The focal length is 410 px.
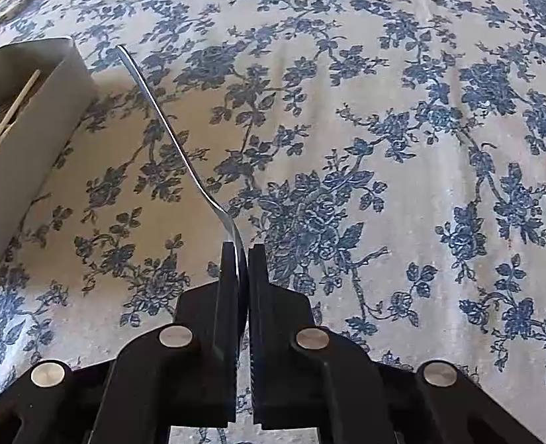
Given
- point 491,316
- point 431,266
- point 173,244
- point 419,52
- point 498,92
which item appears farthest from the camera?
point 419,52

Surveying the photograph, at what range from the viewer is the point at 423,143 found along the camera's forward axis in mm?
254

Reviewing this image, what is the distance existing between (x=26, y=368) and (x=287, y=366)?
0.196 m

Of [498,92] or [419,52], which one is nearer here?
[498,92]

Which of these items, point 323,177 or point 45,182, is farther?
point 45,182

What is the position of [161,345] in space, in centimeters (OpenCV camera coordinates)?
(-2.2, 2.5, 7.7)

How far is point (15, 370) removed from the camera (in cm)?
19.6

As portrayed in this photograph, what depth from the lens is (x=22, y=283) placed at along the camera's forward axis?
22.9cm

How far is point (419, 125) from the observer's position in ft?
0.860

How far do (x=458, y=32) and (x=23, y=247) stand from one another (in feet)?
1.304

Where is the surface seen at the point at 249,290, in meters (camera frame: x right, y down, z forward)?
(-0.006, 0.018, 0.108)

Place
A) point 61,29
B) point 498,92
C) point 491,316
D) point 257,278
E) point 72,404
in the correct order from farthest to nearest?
1. point 61,29
2. point 498,92
3. point 491,316
4. point 257,278
5. point 72,404

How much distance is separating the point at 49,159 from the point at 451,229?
283 mm

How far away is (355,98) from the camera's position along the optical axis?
282mm

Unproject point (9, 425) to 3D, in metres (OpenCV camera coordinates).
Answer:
(-0.044, 0.038, 0.054)

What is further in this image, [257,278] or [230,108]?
[230,108]

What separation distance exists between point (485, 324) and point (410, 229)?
0.070 metres

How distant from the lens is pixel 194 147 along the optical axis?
275mm

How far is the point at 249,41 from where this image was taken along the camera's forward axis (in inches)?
13.26

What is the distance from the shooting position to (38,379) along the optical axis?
0.064m

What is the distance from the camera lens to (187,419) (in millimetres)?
71

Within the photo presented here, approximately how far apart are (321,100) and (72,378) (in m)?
0.257

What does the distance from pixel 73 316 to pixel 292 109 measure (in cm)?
20.2
